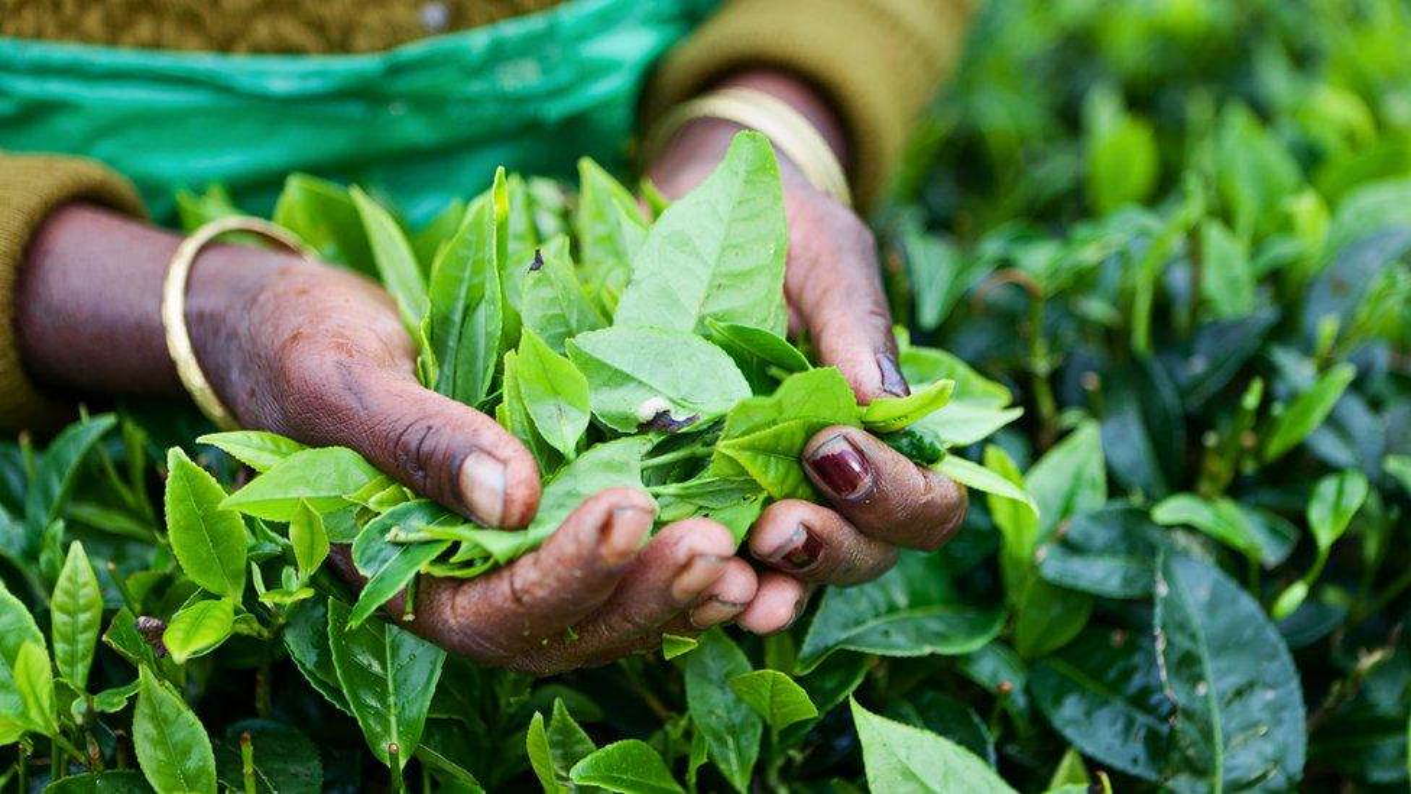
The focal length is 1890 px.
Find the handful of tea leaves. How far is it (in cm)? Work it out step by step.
Position in the image: (596, 365)
Edge pixels: (203, 440), (1001, 388)
Size in pixels = √((1001 − 203)² + (440 − 388)²) = 800 px
Physical size ≈ 19.5 cm
Distance = focal length × physical size ÷ size in pixels = 1890 × 19.5 ÷ 800 = 46.1 cm
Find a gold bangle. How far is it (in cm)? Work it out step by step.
Position in the image: (179, 307)
Edge pixels: (191, 398), (227, 219)
Size in pixels = √((227 − 191)² + (398 − 219)²) = 183 px
Physical size ≈ 5.0 cm
Distance = focal length × physical size ÷ size in pixels = 1890 × 5.0 ÷ 183 = 51.6 cm
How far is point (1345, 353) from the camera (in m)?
0.603
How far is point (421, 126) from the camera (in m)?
0.641
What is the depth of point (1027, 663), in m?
0.535
